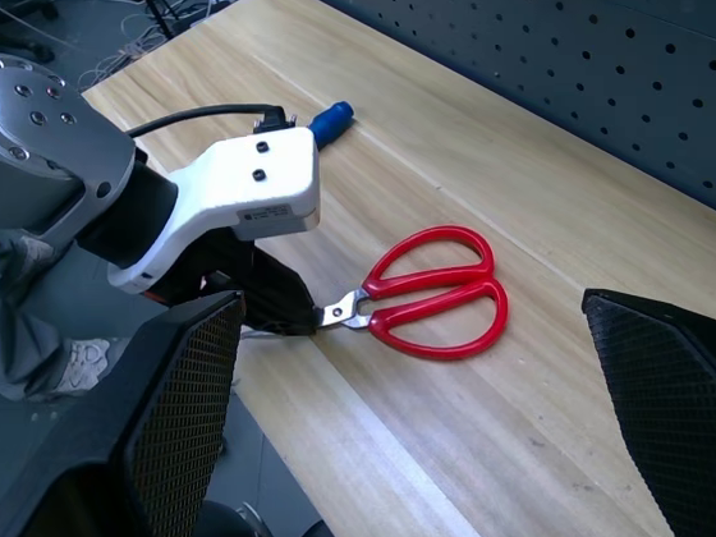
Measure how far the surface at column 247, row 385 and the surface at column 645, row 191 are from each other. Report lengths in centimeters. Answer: 28.0
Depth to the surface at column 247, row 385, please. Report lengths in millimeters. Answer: 304
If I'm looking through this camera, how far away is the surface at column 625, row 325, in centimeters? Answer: 8.8
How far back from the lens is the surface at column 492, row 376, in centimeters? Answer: 27.9
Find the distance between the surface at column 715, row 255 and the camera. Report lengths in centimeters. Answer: 29.0
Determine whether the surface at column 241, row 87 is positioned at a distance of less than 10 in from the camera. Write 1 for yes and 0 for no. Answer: 0
